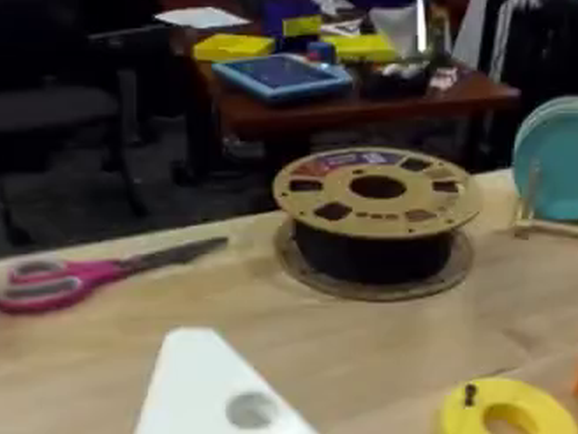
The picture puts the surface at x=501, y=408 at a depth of 43 centimetres.
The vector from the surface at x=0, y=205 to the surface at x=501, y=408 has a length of 242 centimetres.
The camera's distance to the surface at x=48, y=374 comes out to 48 centimetres.
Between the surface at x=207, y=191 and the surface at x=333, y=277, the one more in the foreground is the surface at x=333, y=277.
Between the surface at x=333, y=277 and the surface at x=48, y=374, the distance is 25 centimetres.
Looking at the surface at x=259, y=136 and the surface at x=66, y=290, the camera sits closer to the surface at x=66, y=290.
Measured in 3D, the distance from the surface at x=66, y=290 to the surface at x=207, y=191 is 233 centimetres.
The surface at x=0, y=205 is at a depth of 251 centimetres.
